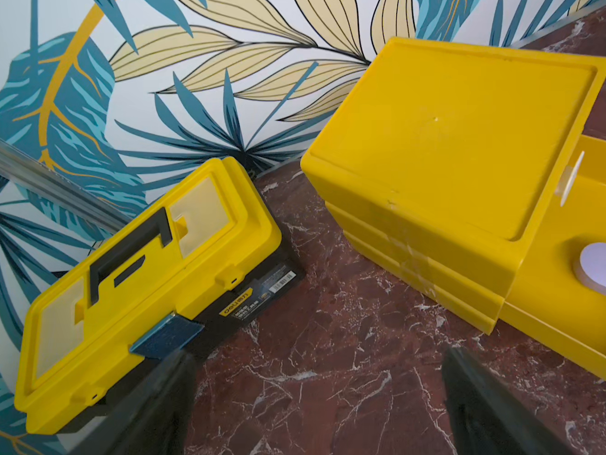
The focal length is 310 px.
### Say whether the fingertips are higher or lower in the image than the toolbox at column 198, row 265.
lower

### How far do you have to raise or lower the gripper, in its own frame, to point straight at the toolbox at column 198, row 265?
5.7 in down

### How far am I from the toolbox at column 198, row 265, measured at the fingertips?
11.5 in

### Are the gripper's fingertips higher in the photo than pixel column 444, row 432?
yes

